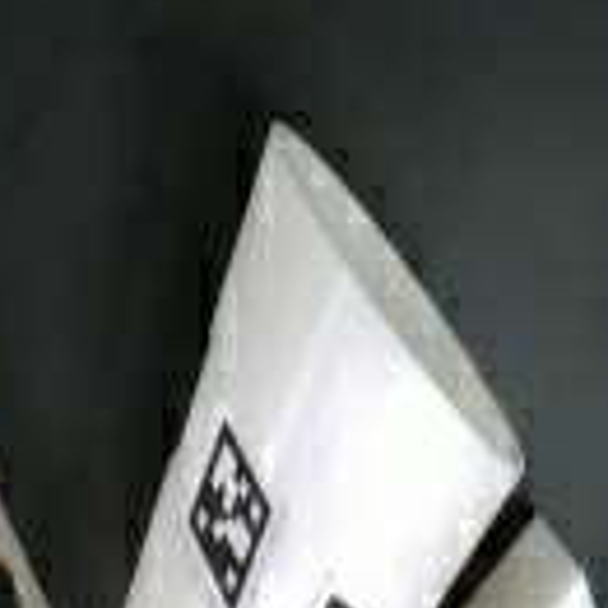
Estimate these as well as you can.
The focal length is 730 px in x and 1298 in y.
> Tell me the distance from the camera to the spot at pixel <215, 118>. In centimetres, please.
23.6 centimeters.
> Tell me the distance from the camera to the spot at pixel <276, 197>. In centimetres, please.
18.4 centimeters.
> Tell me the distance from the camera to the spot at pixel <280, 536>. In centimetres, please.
18.1 centimeters.
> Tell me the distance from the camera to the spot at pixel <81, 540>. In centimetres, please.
24.4 centimeters.
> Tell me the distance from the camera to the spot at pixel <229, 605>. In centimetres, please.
18.8 centimeters.
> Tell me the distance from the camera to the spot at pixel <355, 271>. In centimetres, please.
16.8 centimeters.
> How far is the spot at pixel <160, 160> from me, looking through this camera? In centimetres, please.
23.4 centimeters.
